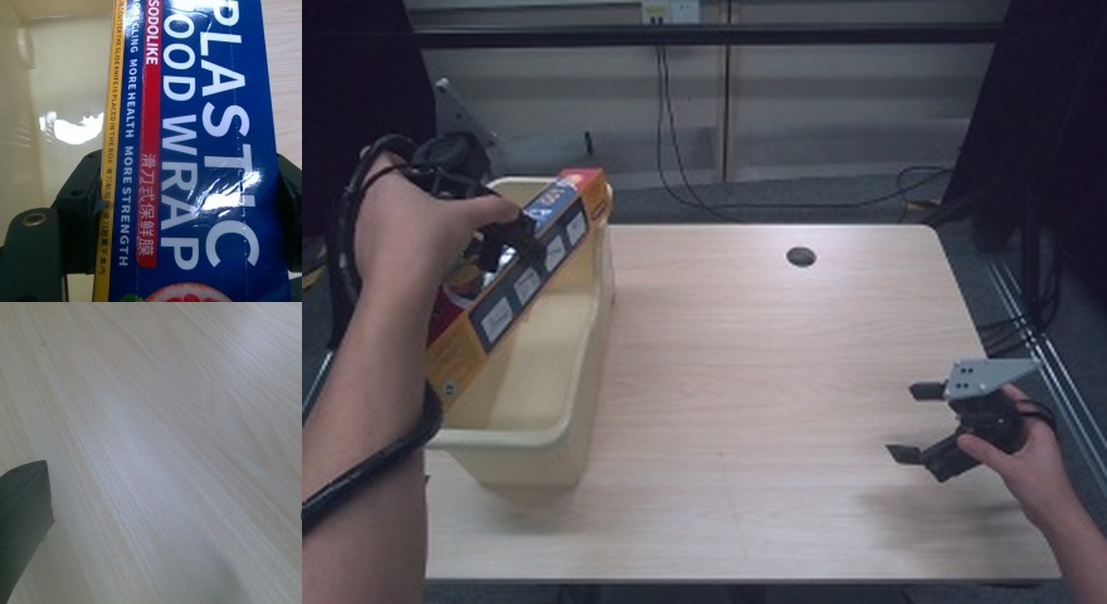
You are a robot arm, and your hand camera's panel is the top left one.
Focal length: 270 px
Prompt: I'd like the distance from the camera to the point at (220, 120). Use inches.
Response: 3.6 inches

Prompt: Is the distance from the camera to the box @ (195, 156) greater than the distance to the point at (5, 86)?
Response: no

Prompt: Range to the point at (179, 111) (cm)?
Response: 9.0 centimeters

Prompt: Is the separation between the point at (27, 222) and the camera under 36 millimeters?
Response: no

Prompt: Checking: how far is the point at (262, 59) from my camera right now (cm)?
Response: 9.9 centimeters

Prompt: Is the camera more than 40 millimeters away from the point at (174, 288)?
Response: yes

